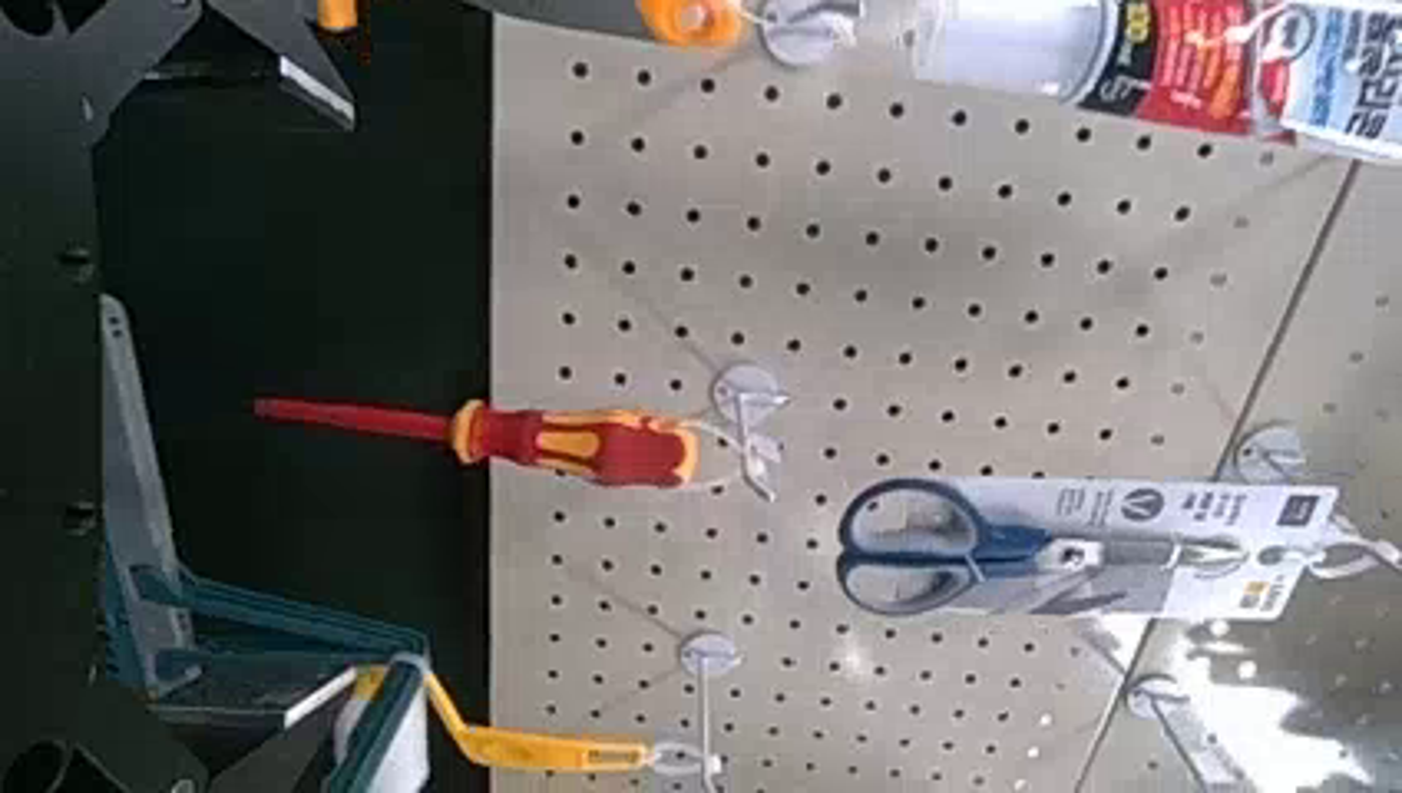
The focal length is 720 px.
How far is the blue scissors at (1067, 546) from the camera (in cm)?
30.9
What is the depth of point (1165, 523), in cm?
30.5
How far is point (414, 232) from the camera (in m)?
0.361
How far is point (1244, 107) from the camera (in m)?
0.231
